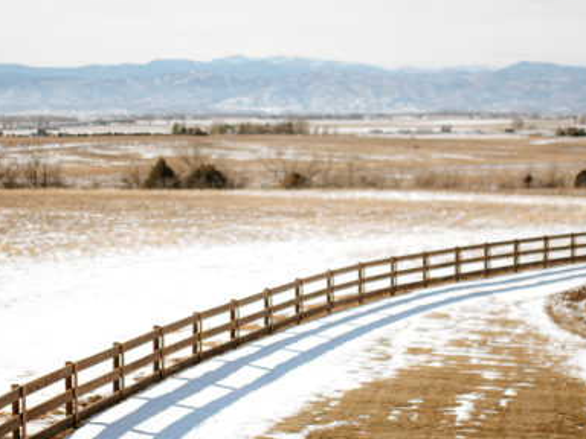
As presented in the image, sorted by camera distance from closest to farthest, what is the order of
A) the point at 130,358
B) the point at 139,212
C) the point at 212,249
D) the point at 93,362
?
the point at 93,362 → the point at 130,358 → the point at 212,249 → the point at 139,212

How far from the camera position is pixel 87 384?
18.9m

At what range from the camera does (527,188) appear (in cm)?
7849

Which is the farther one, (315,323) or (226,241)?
(226,241)

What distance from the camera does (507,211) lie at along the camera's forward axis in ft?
204

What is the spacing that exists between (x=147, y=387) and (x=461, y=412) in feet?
20.8

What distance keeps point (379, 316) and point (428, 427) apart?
467 inches

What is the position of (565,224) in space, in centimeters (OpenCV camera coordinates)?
(1458, 31, 5531)

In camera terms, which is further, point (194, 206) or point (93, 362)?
point (194, 206)

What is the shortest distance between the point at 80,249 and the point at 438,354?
2443 centimetres

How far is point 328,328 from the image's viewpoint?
1104 inches

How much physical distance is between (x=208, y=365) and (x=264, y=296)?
4.07 meters

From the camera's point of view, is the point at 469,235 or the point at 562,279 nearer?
the point at 562,279

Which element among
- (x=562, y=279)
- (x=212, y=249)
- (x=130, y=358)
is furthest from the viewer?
(x=212, y=249)

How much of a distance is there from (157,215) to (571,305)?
30.7m

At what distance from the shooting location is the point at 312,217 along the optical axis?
58.2 meters

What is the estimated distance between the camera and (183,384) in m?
21.3

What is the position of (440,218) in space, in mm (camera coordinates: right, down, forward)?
(8250, -18, 58077)

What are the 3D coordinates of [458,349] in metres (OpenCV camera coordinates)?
(4.03, 3.18, 25.15)

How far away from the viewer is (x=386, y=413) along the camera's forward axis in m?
19.0

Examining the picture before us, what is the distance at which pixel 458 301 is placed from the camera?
3283 cm

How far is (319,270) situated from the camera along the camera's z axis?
129 feet

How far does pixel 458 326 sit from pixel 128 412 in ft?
38.8
